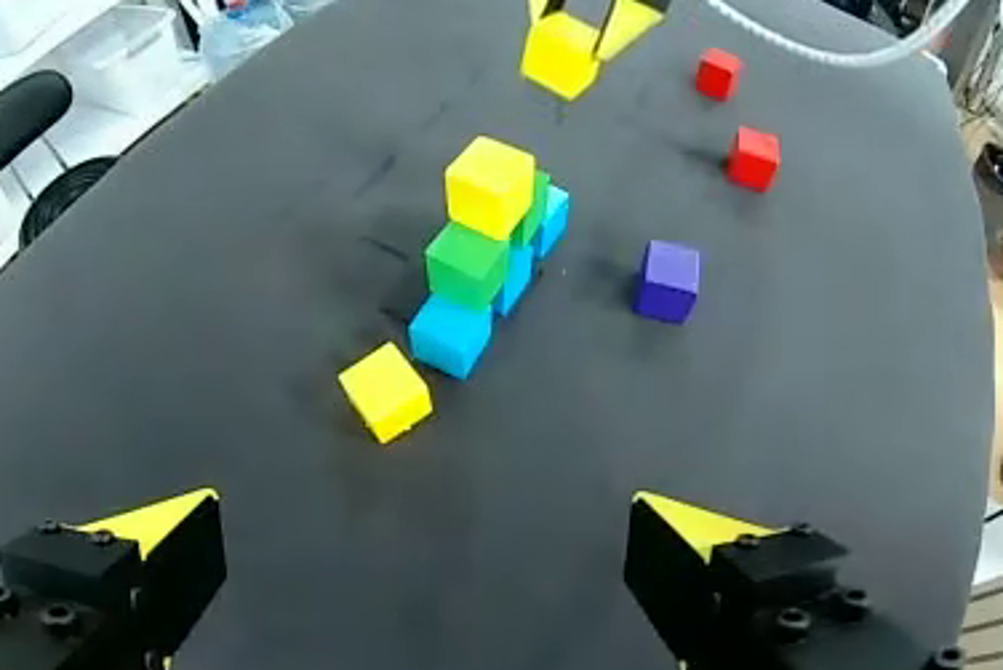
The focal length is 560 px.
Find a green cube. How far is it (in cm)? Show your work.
Position in the image: (465, 262)
Edges: (450, 300), (477, 236)
Size in pixels = √((477 − 450)² + (300 − 236)²) = 69 px
Actual size ≈ 3.2 cm
Depth = focal length × actual size ÷ size in pixels = 560 × 3.2 ÷ 69 = 26.0 cm
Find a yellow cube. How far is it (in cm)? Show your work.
Position in the image: (388, 391)
Edges: (366, 359), (410, 425)
Size in pixels = √((410 − 366)² + (425 − 359)²) = 79 px
Actual size ≈ 3.7 cm
Depth = focal length × actual size ÷ size in pixels = 560 × 3.7 ÷ 79 = 26.2 cm
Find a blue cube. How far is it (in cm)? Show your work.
Position in the image: (446, 335)
Edges: (414, 320), (484, 348)
Size in pixels = √((484 − 414)² + (348 − 320)²) = 75 px
Actual size ≈ 3.6 cm
Depth = focal length × actual size ÷ size in pixels = 560 × 3.6 ÷ 75 = 26.9 cm
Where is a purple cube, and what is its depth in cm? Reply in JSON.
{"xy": [668, 289], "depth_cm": 27.2}
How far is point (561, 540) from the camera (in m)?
0.230
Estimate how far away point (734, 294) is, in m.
0.296
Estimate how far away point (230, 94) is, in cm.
45.7
